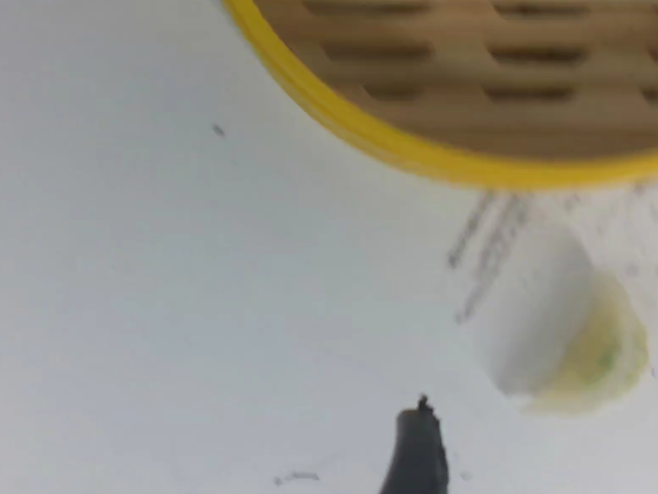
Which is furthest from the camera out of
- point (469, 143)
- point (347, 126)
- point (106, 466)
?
point (106, 466)

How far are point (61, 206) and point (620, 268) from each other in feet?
0.68

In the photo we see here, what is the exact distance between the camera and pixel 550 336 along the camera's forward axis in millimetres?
280

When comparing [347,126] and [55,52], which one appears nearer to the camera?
[347,126]

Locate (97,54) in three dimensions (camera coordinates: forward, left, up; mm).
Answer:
(283, 84, 70)

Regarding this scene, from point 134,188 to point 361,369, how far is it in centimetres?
10.8

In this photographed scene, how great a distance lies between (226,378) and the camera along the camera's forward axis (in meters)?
0.29

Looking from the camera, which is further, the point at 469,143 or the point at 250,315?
the point at 250,315

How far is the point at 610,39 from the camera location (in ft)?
0.81

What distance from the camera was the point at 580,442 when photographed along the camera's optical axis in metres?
0.28

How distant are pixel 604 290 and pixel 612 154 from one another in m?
0.08

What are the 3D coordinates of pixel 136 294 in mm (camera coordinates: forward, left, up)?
(285, 72, -18)

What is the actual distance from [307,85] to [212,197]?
82 millimetres

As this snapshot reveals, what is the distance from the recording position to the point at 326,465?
0.29 meters

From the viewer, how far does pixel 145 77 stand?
0.926ft

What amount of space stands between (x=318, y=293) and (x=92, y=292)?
0.279 feet

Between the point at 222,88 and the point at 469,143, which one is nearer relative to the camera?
the point at 469,143

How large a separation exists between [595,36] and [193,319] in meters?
0.17

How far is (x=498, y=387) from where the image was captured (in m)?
0.28

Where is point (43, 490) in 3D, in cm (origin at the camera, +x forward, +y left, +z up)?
(29.0, 10.9, -9.3)

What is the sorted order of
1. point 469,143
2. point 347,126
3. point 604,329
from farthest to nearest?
point 604,329
point 469,143
point 347,126

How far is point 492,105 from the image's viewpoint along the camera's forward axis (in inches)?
9.60

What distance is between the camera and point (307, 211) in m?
0.28
